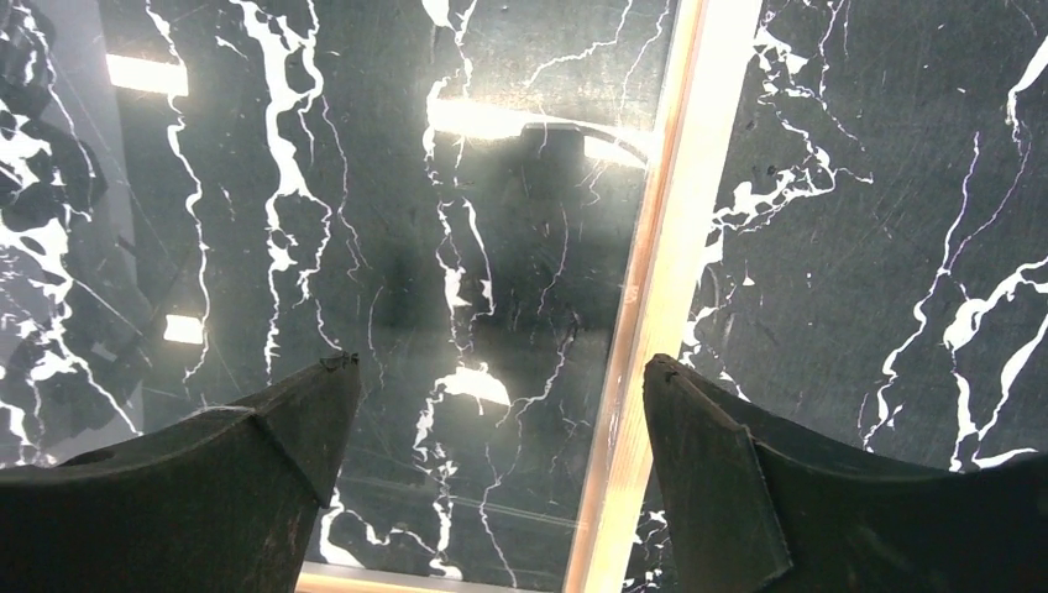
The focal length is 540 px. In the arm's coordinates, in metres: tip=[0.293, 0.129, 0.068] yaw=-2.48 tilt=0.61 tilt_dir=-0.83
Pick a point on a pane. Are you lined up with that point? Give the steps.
Pane: at (318, 176)
Going straight down, the gripper lands at: (510, 310)
Gap right in the image ≈ -0.067 m
Gap up in the image ≈ 0.051 m
Image right, in the arm's axes = (cos(yaw), sin(yaw)) = (cos(-2.48), sin(-2.48)) = (-0.789, -0.614)
Image up, in the arm's axes = (-sin(yaw), cos(yaw)) = (0.614, -0.789)
Move = gap right × image right + gap up × image up = -0.067 × (-0.789, -0.614) + 0.051 × (0.614, -0.789) = (0.084, 0.001) m
Goal = tip + move = (0.293, 0.129) + (0.084, 0.001) = (0.377, 0.130) m
Distance to move = √(0.084² + 0.001²) = 0.084 m
Lined up (within 0.02 m)? 0.084 ≥ 0.02, so no
